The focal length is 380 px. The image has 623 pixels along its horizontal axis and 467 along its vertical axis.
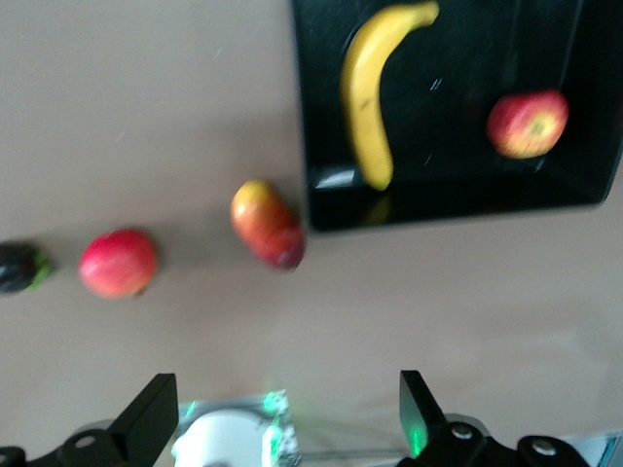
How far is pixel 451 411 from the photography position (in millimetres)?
706

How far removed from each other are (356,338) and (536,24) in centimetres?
46.5

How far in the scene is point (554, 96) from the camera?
389 millimetres

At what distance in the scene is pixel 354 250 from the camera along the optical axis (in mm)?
518

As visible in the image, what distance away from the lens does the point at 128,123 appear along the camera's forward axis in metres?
0.410

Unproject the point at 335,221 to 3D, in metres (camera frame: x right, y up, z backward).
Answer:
(0.022, 0.017, -0.397)

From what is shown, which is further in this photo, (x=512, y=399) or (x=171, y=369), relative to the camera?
(x=512, y=399)

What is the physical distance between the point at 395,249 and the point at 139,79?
0.371 meters

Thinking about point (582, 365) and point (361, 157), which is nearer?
point (361, 157)

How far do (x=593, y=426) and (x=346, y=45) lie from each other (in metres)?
0.887

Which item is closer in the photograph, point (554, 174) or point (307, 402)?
point (554, 174)

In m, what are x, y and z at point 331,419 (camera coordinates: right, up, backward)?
(0.031, -0.333, -0.687)

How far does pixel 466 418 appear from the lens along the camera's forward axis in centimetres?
72.0

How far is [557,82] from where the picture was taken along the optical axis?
0.432m

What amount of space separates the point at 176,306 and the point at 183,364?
11.4 cm

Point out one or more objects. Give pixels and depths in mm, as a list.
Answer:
- banana [365,92]: 385 mm
- box [438,209]: 404 mm
- mango [268,224]: 431 mm
- apple [527,125]: 392 mm
- round red pomegranate [119,263]: 427 mm

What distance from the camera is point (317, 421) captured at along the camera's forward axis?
0.686m

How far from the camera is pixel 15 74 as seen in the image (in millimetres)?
378
